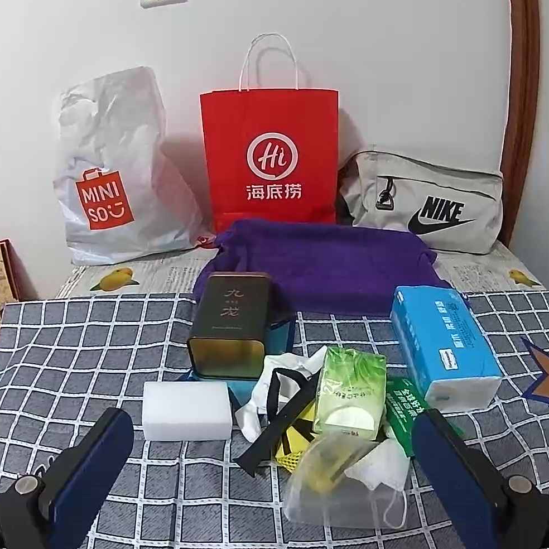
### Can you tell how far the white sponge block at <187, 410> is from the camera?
Looks like 11.4 inches.

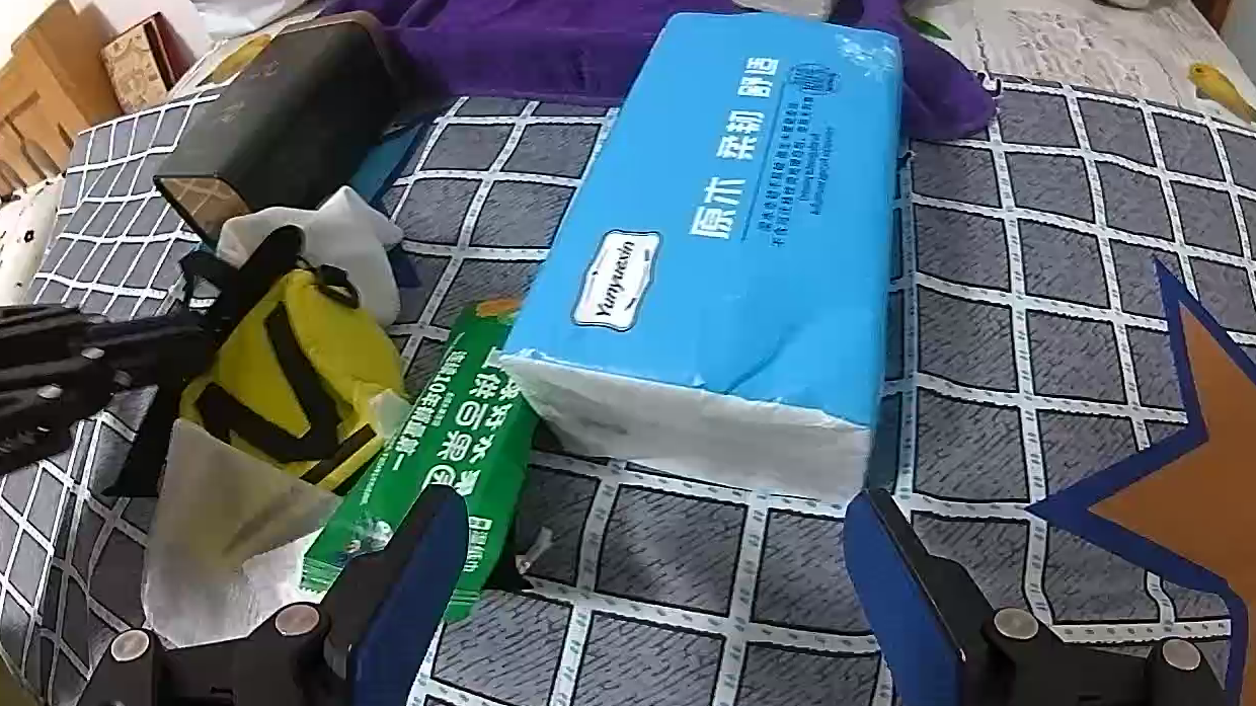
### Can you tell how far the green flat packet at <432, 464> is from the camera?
Looks like 6.2 inches.

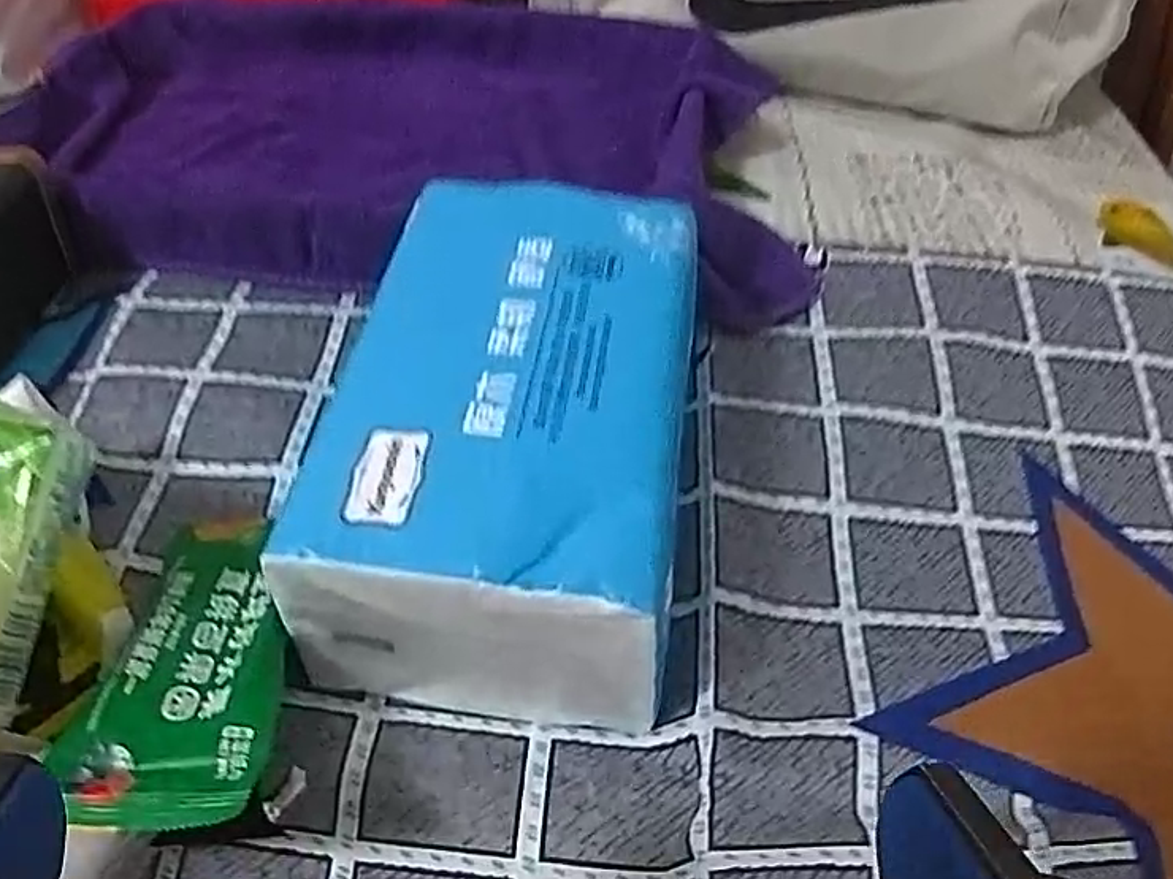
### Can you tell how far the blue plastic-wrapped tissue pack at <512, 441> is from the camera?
Looks like 8.7 inches.

